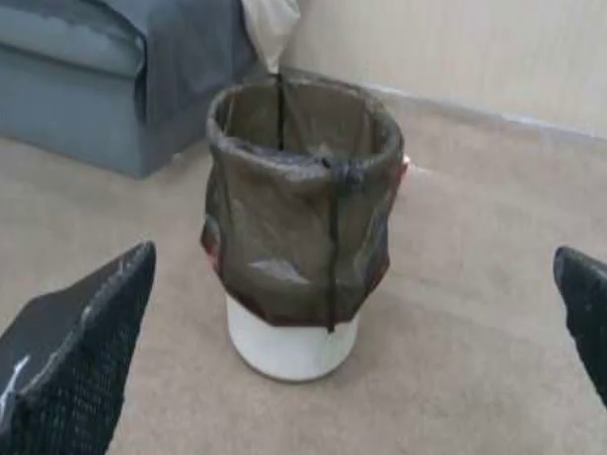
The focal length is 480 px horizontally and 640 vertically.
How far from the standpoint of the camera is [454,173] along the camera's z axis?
3.849ft

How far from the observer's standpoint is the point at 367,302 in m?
0.78

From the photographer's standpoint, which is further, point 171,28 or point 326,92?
point 171,28

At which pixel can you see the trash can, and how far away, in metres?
[302,221], 0.533 metres

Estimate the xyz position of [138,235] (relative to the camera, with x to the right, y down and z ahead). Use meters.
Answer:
(-0.293, 0.012, 0.863)

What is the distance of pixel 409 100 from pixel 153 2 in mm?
860

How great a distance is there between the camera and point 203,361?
0.65 meters

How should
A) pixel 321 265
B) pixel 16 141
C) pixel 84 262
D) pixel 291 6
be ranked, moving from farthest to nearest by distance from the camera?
1. pixel 291 6
2. pixel 16 141
3. pixel 84 262
4. pixel 321 265

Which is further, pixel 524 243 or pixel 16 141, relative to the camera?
pixel 16 141

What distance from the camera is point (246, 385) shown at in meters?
0.63

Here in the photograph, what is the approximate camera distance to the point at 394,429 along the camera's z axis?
598 millimetres

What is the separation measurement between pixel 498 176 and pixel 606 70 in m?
0.48

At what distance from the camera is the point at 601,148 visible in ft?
4.55

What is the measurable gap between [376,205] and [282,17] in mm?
815

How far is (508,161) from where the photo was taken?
4.113 ft

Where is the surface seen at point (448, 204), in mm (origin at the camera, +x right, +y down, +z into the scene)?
(313, -35, 1053)

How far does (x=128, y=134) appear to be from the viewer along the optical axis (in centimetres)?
95.9

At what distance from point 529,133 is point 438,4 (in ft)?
1.26
